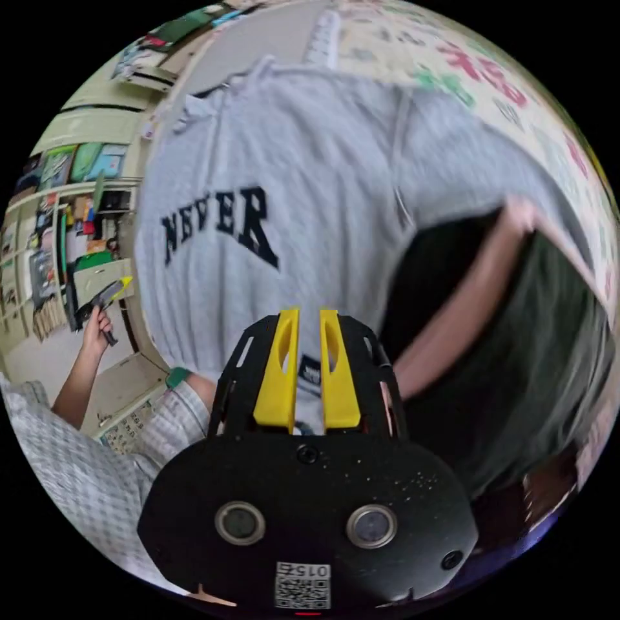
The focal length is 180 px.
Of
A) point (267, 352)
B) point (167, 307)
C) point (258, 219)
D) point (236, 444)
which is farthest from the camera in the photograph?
point (167, 307)

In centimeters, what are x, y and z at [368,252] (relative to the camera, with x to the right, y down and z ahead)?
(6.4, -7.1, 19.3)

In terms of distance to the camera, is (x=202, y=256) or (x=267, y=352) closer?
(x=267, y=352)

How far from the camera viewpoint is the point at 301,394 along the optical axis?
308 mm

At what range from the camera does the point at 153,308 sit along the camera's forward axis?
14.82 inches

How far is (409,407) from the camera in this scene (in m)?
0.154

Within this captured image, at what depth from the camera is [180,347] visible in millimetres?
378

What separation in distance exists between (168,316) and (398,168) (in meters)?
0.522

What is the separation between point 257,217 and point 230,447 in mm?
249

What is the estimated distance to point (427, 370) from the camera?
0.454 ft

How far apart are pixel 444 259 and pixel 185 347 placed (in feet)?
1.645

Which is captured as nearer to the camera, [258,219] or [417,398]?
[417,398]

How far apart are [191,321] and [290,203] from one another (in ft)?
0.988

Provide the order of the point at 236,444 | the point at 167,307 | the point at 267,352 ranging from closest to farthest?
the point at 236,444 < the point at 267,352 < the point at 167,307

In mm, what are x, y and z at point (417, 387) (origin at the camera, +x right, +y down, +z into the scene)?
(100, 68, 146)

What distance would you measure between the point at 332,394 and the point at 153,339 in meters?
0.613

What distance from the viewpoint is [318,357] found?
0.271 m

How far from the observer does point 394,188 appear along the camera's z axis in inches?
6.45

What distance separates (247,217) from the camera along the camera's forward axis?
222 mm

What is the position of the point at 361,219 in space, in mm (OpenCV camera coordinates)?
(56, -106, 182)

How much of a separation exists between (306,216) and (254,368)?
0.621 feet

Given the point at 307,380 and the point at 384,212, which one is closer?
the point at 384,212

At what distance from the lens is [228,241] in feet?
0.798
